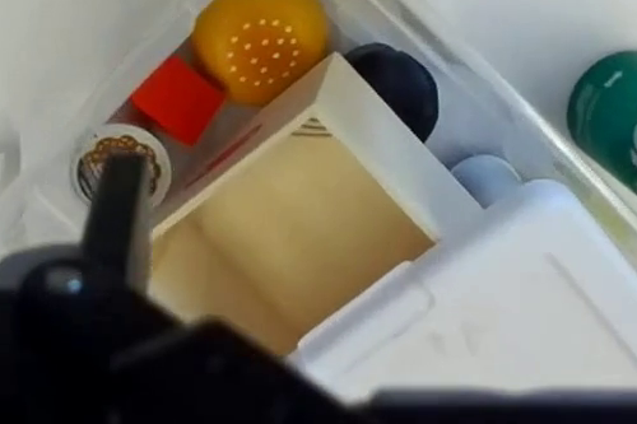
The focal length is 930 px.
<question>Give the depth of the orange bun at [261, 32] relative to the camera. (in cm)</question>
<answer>46.1</answer>
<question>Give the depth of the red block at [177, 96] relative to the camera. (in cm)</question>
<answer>45.3</answer>
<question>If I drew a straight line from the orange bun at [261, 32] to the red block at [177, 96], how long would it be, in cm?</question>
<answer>5.2</answer>
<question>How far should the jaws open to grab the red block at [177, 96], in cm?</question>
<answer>3.7</answer>
